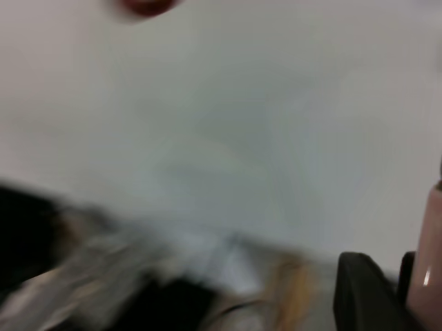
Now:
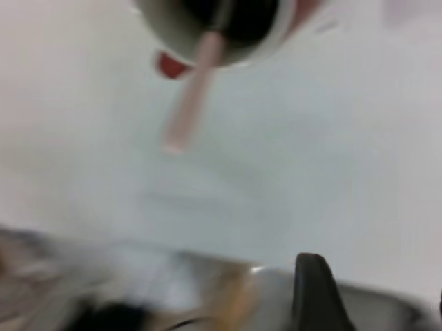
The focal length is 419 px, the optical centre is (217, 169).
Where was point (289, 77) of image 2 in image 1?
[325, 18]
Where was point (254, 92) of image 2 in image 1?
[285, 40]
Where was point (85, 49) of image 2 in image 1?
out of view
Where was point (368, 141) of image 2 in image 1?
[421, 102]
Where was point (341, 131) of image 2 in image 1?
[388, 88]
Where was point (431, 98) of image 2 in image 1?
out of view
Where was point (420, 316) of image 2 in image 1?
out of view
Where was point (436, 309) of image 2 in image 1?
out of view
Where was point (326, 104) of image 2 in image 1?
[369, 53]
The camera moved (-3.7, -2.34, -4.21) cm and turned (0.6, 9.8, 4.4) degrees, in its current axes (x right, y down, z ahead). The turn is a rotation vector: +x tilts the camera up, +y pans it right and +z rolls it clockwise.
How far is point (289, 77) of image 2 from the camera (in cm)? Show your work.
Match in image 1: (325, 18)
Lens distortion: small
Corrected for the turn = (325, 18) rotated by (-0.6, -9.8, -4.4) degrees = (240, 22)
Disparity in y = 22 − 77 = -55 px
Pixels from centre = 22 − 169 = -147 px
Depth = (focal length × move down − pixels from centre × move ahead) ÷ disparity = (419 × (-2.34) − (-147) × (-4.21)) ÷ (-55) = (-980.46 − 618.87) ÷ (-55) = -1599.33 ÷ (-55) = 29.1 cm
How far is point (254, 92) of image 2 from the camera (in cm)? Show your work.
Match in image 1: (285, 40)
Lens distortion: small
Corrected for the turn = (285, 40) rotated by (-0.6, -9.8, -4.4) degrees = (203, 44)
Disparity in x = 203 − 254 = -51 px
Pixels from centre = 203 − 217 = -14 px
Depth = (focal length × move right − pixels from centre × move ahead) ÷ disparity = (419 × (-3.7) − (-14) × (-4.21)) ÷ (-51) = (-1550.3 − 58.94) ÷ (-51) = -1609.24 ÷ (-51) = 31.6 cm
